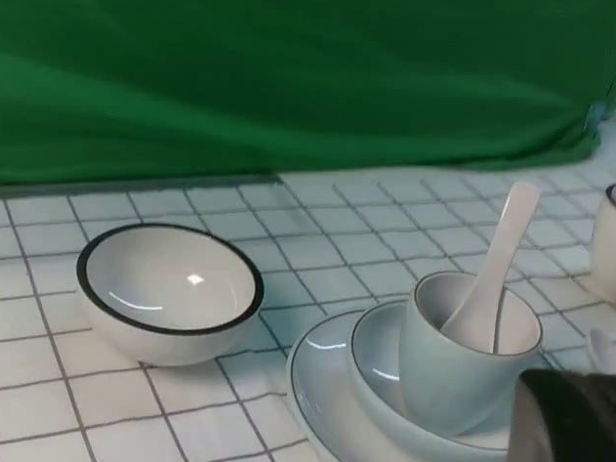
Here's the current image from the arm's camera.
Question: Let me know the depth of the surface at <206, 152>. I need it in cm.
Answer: 72.9

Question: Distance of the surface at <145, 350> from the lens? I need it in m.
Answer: 0.490

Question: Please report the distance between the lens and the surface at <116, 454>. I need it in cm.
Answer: 46.5

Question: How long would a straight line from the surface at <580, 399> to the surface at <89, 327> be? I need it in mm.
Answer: 470

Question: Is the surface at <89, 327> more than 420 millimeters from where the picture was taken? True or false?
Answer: true

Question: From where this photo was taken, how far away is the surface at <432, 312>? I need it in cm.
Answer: 52.0

